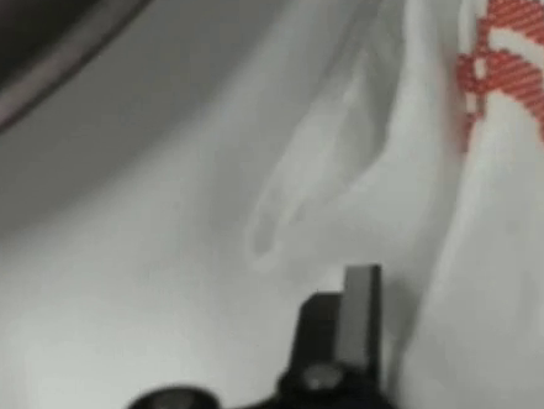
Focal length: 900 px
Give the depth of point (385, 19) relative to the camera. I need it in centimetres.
The camera is 20.9 centimetres from point (385, 19).
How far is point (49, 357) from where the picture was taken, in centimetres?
21.7 centimetres or so.
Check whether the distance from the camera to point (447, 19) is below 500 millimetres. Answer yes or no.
yes
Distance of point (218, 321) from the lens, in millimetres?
The camera is 213 millimetres from point (218, 321).
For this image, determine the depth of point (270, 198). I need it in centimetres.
Roughly 21.2 centimetres from the viewpoint.
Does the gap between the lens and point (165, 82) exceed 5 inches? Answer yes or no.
yes
